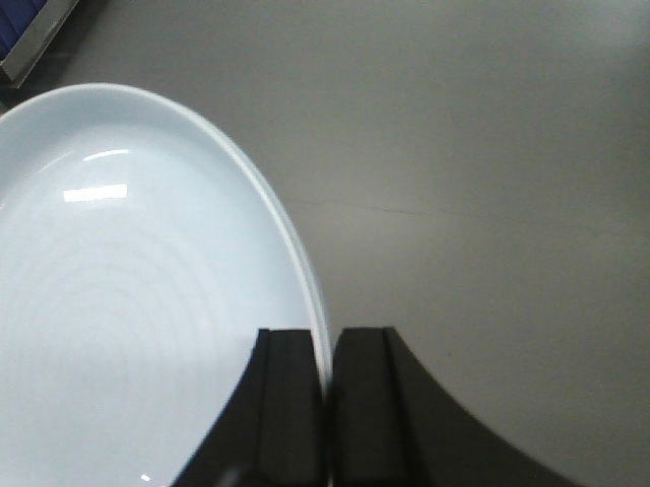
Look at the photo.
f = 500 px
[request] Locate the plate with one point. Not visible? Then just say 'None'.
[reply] <122, 304>
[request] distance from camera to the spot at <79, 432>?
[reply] About 15.4 cm
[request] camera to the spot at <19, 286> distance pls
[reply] About 16.7 cm
